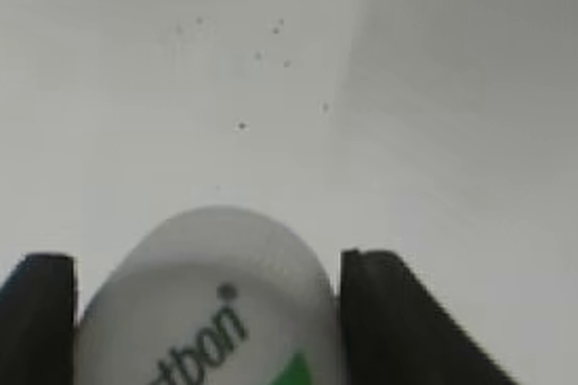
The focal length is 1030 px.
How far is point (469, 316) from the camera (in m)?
0.17
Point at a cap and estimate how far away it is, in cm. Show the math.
Position in the image: (211, 365)
Edge pixels: (74, 369), (343, 369)
Size in the image = 343 − 74 = 269 px
Real size ≈ 2.8 cm
Distance from the camera = focal length × real size / size in the image = 1030 × 2.8 / 269 = 10.7 cm
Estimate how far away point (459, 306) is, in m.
0.17
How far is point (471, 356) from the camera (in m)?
0.09
